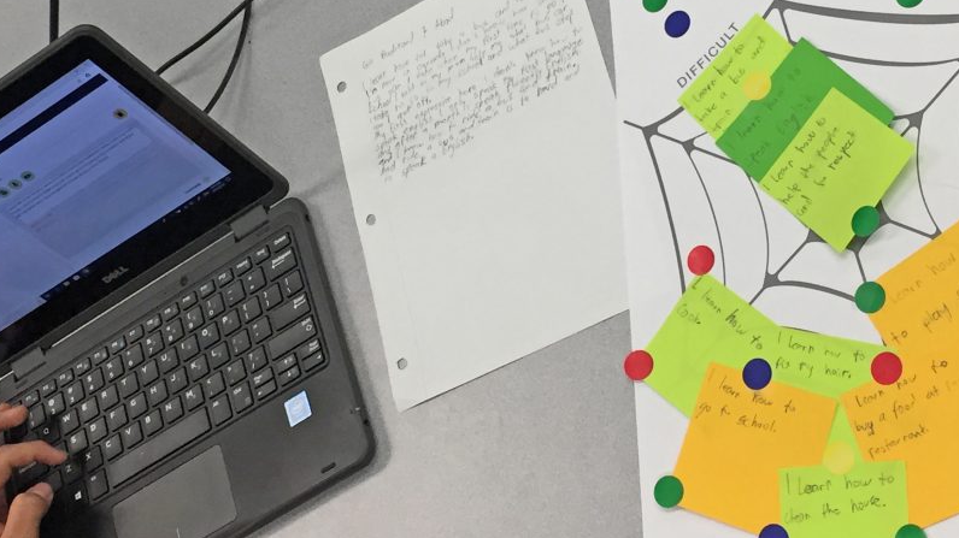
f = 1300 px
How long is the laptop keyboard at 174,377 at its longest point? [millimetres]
around 290 millimetres
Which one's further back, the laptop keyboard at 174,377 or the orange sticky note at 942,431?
I think the laptop keyboard.
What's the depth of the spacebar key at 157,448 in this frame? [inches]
Roughly 41 inches from the viewpoint.
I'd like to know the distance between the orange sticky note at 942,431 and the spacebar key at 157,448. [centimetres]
Close to 61 centimetres.
